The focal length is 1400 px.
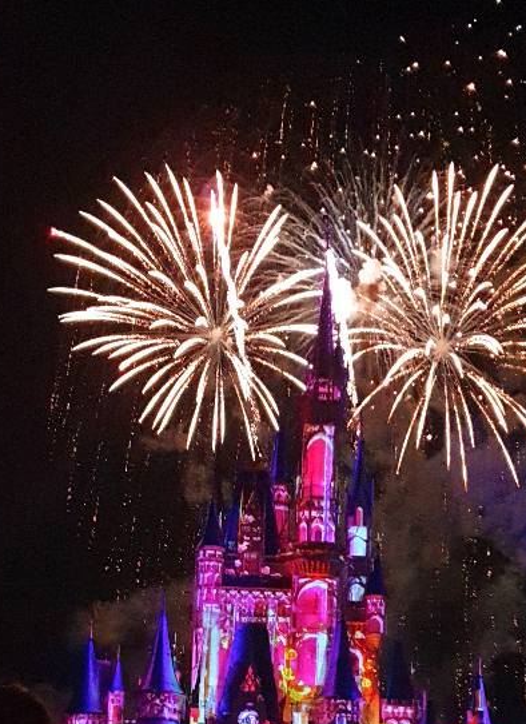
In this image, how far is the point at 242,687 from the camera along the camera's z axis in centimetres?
7399

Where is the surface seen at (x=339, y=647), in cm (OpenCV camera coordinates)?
(416, 1544, 7511)

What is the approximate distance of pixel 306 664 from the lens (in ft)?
253

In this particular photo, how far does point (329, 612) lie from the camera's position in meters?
77.7

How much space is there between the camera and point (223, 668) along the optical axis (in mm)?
78461

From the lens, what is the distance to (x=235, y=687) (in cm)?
7405

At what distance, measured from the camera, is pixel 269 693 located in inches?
2913

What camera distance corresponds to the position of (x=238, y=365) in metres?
49.6

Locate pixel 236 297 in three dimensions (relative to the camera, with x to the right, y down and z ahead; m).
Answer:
(-0.90, -2.24, 49.15)

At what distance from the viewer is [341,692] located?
237 feet

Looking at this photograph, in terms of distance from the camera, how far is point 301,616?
7801 cm
